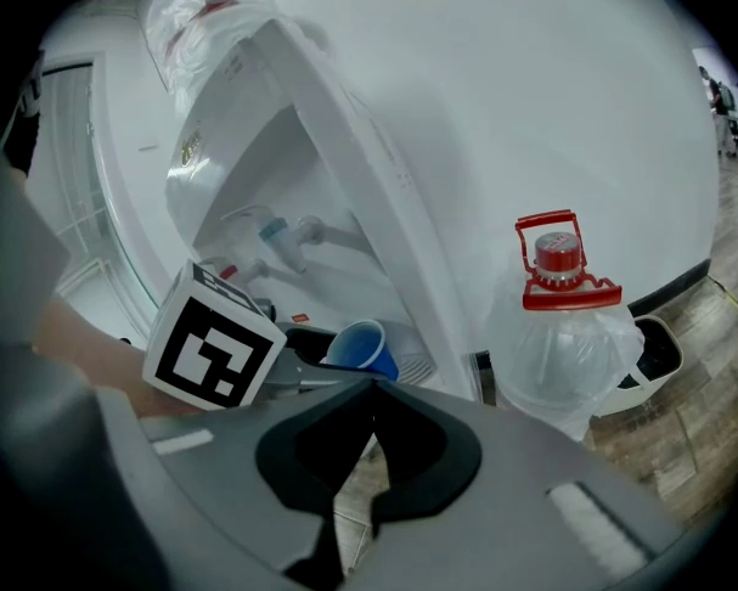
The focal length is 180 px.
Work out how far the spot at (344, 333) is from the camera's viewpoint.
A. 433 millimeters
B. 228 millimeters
B. 228 millimeters
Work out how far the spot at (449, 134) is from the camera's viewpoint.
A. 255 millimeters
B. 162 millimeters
A. 255 millimeters
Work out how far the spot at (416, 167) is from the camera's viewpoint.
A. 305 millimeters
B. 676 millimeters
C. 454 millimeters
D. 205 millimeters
A. 305 millimeters
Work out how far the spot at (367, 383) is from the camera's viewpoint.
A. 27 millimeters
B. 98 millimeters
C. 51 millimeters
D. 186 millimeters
B. 98 millimeters
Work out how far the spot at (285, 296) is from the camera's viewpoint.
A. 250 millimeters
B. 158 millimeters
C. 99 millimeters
A. 250 millimeters
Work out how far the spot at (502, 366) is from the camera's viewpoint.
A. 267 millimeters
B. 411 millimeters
A. 267 millimeters
